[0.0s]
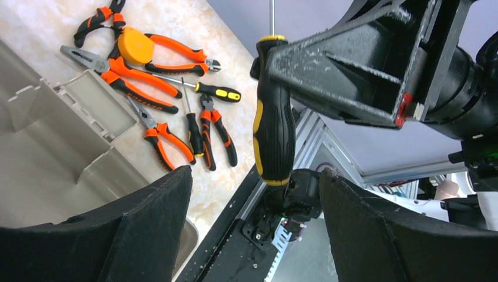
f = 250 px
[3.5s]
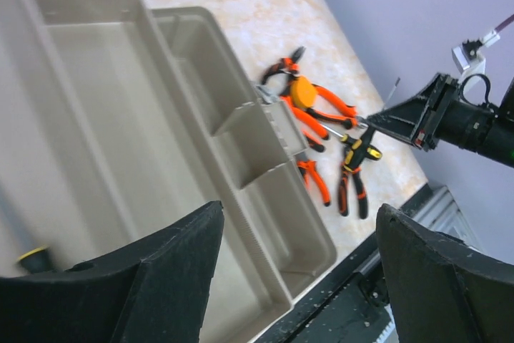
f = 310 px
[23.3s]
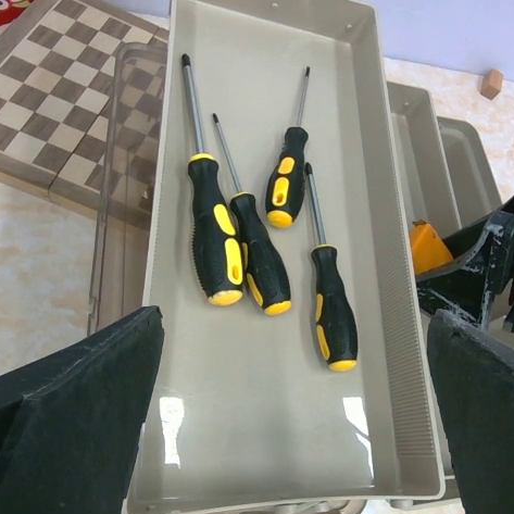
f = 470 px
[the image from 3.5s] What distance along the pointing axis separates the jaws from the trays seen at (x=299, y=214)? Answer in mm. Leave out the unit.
176
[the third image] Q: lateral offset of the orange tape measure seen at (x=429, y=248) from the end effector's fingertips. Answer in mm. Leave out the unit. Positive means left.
-120
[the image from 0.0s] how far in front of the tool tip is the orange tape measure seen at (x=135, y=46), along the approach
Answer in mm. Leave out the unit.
324
